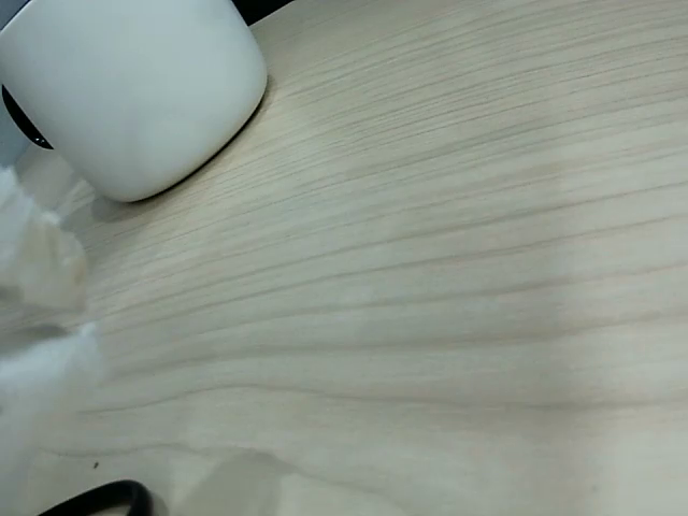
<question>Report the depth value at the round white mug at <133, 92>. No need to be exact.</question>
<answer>about 8 centimetres</answer>
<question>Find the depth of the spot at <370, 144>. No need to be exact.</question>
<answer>about 8 centimetres</answer>
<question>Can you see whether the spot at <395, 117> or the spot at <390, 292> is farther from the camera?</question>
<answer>the spot at <395, 117></answer>
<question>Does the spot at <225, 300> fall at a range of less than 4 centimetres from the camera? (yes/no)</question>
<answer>no</answer>
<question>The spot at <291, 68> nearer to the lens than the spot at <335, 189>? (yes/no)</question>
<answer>no</answer>
